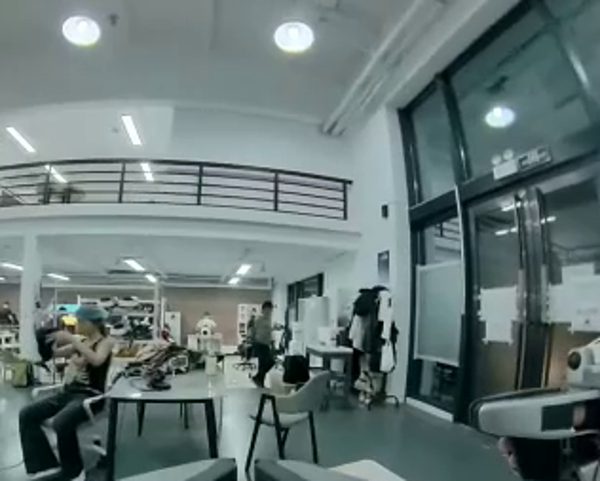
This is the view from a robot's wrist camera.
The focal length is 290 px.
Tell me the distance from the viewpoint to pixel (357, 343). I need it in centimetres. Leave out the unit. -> 377.2
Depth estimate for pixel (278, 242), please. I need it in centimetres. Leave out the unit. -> 460.3
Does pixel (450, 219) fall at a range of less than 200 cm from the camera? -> no
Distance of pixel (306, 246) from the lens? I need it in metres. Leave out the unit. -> 4.857
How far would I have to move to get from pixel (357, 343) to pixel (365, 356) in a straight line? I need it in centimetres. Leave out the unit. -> 24.2
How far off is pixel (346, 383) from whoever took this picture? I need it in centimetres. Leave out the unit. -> 359.7
